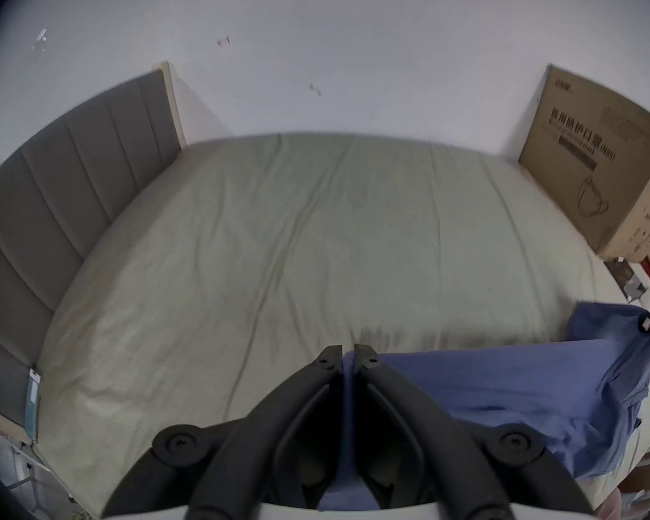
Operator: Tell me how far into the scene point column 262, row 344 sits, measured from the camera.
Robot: 0.308 m
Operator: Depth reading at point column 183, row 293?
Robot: 0.362 m
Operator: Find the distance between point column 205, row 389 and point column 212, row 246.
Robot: 0.264 m
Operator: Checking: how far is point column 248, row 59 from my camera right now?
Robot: 0.615 m
